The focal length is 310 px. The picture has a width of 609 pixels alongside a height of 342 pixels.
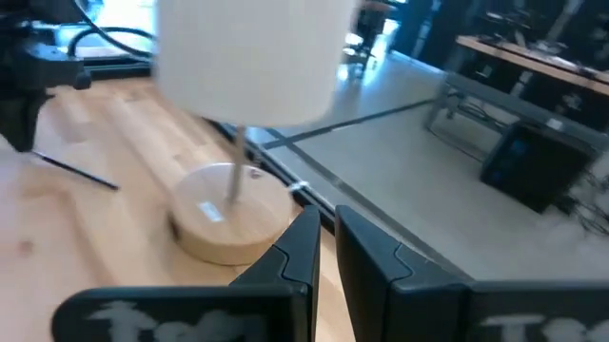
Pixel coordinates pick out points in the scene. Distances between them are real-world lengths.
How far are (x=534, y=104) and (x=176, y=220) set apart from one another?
2871 millimetres

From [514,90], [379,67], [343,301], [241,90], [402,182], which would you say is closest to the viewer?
[241,90]

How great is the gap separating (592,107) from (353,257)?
2941mm

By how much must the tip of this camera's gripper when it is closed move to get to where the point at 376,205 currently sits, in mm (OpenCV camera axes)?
(425, 205, 1731)

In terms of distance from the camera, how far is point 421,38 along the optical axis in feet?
14.291

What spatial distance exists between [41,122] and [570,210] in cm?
298.1

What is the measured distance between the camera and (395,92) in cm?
355.6

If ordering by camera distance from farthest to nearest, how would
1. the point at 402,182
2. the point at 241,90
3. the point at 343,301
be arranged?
the point at 402,182
the point at 343,301
the point at 241,90

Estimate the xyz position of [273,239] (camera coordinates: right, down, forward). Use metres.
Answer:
(-0.032, 0.077, 0.333)

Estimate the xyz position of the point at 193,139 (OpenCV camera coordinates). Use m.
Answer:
(-0.175, -0.046, 0.495)

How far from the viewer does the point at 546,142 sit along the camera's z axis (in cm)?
206.0

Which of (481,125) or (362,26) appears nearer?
(481,125)

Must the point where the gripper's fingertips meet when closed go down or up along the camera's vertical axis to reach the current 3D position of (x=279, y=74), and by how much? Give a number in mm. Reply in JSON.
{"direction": "up", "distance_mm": 82}

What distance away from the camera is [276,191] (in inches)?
15.01

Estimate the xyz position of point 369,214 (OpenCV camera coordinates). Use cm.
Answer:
(38.1, 26.4, 177.2)

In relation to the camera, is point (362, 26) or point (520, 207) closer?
point (520, 207)

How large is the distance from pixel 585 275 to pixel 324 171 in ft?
5.263

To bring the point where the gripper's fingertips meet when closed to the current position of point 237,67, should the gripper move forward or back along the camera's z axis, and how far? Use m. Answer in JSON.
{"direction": "forward", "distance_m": 0.093}

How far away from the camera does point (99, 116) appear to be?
1.609ft

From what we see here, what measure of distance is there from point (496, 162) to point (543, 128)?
1.242 ft

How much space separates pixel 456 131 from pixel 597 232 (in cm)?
129.7

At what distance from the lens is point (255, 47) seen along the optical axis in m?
0.197

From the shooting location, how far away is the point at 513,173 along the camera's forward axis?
7.308ft

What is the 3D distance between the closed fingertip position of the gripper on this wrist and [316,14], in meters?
0.148

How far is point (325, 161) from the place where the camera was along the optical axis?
2.129m

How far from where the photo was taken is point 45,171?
1.219 ft

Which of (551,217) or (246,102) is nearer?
(246,102)
